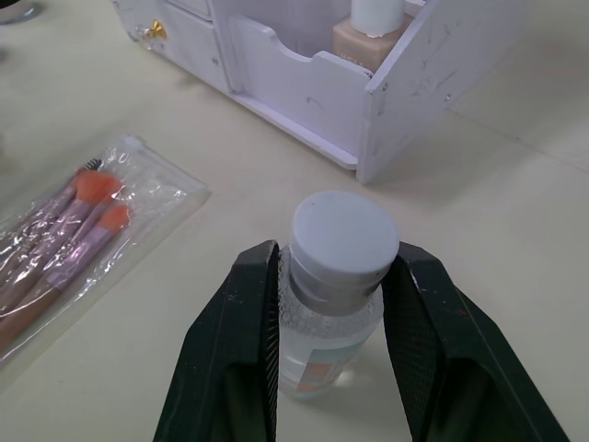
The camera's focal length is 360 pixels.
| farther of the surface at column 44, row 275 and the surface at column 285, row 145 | The surface at column 285, row 145 |
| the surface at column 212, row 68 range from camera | 10 in |
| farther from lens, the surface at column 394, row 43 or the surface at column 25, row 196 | The surface at column 25, row 196 |
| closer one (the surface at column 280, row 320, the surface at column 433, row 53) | The surface at column 280, row 320 |
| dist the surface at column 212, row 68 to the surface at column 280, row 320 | 8 in |
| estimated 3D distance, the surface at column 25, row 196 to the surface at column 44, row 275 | 3 in |
